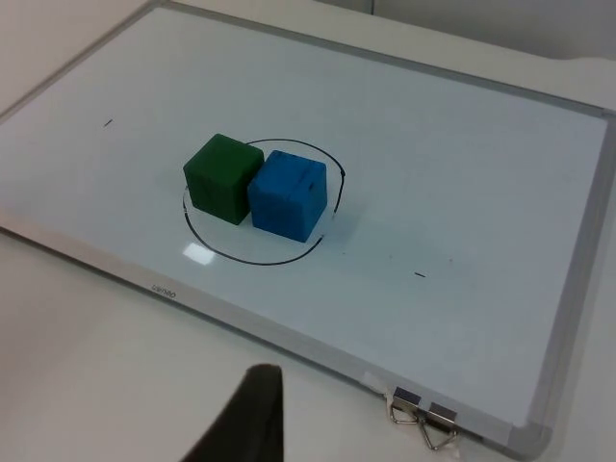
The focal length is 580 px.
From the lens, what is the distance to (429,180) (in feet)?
1.768

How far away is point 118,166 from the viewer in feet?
1.847

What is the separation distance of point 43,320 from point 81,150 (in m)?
0.197

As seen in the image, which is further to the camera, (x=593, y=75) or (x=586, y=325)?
(x=593, y=75)

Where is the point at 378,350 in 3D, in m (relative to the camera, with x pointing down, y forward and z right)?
(0.075, 0.425, 0.052)

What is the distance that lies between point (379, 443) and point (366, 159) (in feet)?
0.901

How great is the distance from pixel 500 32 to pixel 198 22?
371mm

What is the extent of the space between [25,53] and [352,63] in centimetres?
38.7

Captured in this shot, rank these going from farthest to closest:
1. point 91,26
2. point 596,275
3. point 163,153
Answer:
point 91,26 > point 163,153 > point 596,275

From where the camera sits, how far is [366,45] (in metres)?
0.698

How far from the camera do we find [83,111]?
621 millimetres

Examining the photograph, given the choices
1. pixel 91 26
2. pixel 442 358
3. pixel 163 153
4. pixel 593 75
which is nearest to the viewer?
pixel 442 358

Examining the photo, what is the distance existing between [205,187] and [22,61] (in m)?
0.364

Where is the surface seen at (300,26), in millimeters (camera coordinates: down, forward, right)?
(-273, 728, -8)

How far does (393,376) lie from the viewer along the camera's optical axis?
41.1cm

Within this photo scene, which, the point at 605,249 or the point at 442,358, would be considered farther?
the point at 605,249

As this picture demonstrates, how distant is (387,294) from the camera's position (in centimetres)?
45.7

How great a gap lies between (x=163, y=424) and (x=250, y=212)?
19.4 cm

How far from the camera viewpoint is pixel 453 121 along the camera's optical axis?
23.36 inches

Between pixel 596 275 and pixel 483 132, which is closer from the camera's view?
pixel 596 275

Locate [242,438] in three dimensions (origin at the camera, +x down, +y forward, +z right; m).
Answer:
(0.028, 0.087, -0.010)

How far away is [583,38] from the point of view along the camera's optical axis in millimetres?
687

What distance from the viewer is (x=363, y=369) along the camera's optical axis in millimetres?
416
